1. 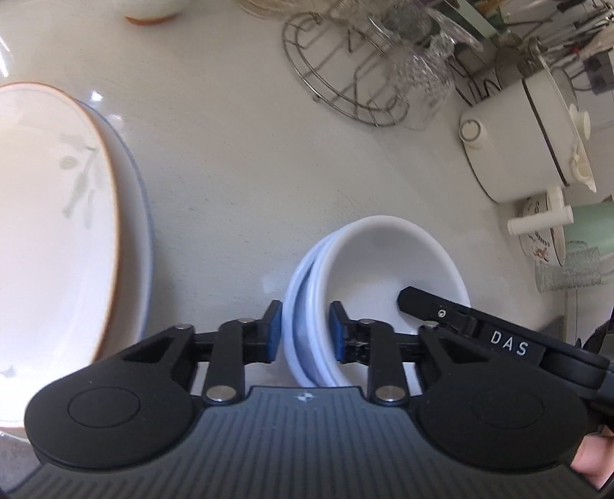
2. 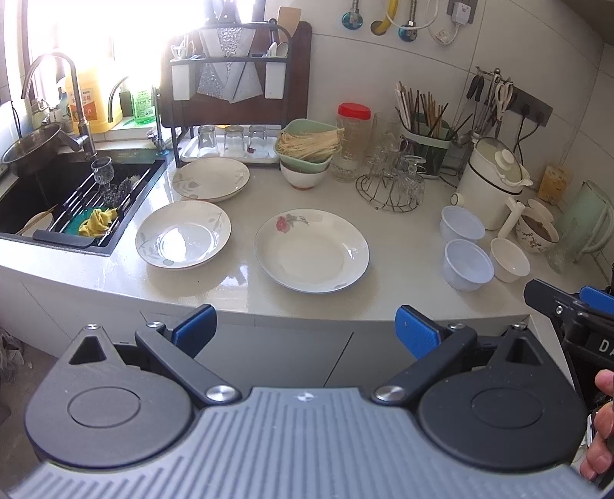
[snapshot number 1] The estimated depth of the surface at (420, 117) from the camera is 319 millimeters.
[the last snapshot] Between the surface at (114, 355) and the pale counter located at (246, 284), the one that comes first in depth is the surface at (114, 355).
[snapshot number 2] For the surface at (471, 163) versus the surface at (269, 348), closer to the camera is the surface at (269, 348).
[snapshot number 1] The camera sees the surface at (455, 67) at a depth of 433 millimeters.
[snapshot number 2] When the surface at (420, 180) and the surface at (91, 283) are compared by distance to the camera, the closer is the surface at (91, 283).
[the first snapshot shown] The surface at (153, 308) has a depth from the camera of 152 millimeters.
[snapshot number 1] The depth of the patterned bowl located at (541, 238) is 365 millimeters.
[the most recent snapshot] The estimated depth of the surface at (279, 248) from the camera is 525 millimeters.
